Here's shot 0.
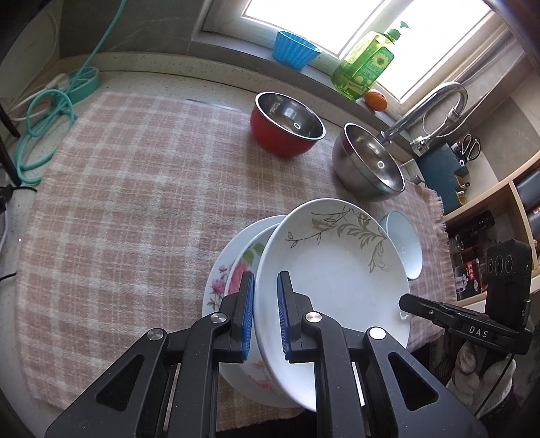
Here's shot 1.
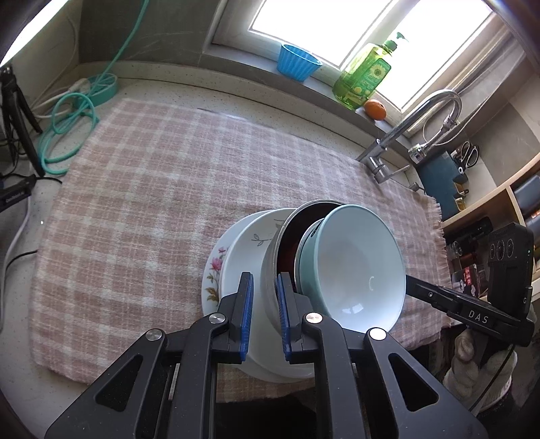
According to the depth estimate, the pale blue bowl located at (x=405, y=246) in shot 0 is 29 centimeters from the camera.
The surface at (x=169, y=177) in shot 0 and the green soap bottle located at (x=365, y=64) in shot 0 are 49 centimeters apart.
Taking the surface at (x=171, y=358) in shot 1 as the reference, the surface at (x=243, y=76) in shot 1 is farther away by 33 centimeters.
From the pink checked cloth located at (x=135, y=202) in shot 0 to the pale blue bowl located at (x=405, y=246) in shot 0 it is 38 centimeters.
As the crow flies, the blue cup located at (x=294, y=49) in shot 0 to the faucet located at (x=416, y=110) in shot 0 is 28 centimeters.
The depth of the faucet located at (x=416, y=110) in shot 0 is 29 centimeters.
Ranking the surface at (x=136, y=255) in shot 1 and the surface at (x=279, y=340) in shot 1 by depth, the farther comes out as the surface at (x=136, y=255) in shot 1.
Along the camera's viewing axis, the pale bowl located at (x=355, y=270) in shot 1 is 17 centimeters out.
